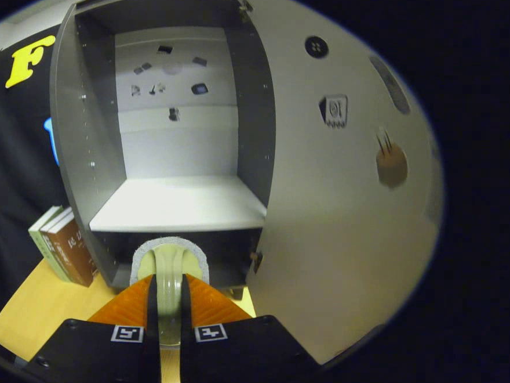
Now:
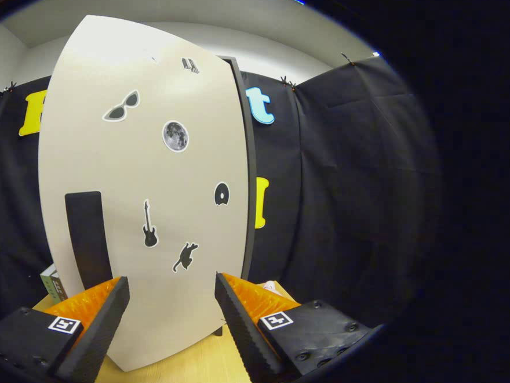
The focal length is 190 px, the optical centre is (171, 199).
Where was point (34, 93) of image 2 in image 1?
[20, 49]
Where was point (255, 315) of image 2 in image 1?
on the gripper
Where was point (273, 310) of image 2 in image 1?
on the gripper
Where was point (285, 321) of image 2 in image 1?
on the gripper
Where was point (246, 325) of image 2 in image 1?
on the gripper
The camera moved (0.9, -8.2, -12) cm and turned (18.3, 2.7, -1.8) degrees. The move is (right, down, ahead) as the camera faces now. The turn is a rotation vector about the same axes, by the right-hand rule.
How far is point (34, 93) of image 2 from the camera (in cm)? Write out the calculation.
Match in image 1: (20, 49)
Lens distortion: too large to triangulate
Estimated depth: about 70.0 cm
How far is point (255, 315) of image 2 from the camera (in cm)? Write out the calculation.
Match in image 1: it moves with the camera, so can't triangulate
Estimated depth: about 7.7 cm
